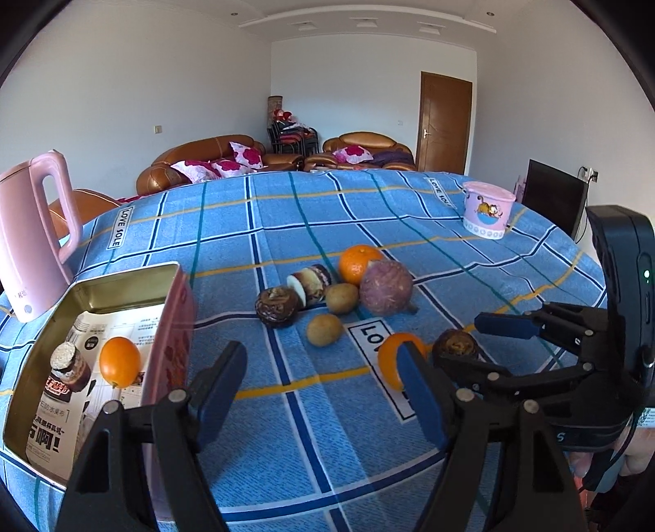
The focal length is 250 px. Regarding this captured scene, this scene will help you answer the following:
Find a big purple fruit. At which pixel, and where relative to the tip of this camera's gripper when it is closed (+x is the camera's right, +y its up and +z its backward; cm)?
(386,287), offset (5.0, 2.9, -5.6)

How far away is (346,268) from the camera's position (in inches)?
9.37

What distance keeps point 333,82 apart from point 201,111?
2.24 m

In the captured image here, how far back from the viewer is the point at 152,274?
0.637 feet

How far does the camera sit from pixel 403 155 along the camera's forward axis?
310.5 cm

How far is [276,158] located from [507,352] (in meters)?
3.49

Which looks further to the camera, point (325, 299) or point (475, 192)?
point (475, 192)

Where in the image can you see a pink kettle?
[35,228]

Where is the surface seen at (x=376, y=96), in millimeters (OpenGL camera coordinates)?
(903, 2975, -3186)

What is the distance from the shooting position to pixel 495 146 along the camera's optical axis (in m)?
2.56

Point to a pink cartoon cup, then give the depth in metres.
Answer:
(486, 215), 0.344 metres

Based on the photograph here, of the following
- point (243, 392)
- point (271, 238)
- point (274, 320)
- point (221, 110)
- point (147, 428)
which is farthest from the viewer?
point (221, 110)

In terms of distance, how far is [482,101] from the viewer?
2.56m

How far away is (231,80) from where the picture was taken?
2564 millimetres

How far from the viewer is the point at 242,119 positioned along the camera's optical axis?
121.22 inches

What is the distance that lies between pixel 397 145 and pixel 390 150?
200mm

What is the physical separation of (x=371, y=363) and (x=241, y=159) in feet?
9.91

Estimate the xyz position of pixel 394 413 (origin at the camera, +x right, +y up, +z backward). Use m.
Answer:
(0.046, -0.084, -0.137)

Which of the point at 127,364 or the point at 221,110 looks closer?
the point at 127,364

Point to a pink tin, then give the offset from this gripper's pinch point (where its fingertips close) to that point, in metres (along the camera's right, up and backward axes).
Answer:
(172, 327), offset (-0.102, 0.002, -0.018)

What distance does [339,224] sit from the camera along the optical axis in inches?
14.20

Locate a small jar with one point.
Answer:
[68, 366]

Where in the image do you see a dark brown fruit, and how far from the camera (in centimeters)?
[455,347], 15.6 centimeters
